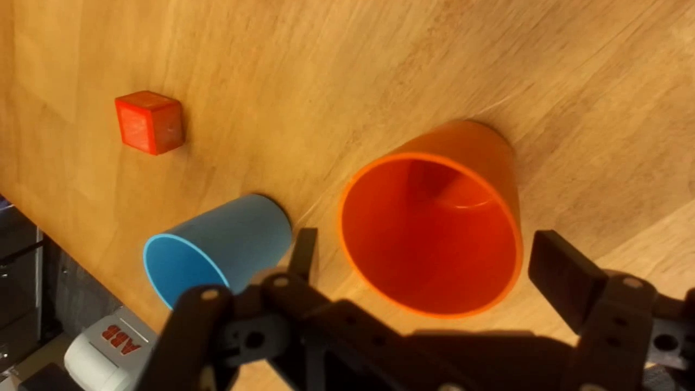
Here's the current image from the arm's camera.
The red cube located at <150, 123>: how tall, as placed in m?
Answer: 0.029
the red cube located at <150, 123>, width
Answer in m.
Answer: 0.045
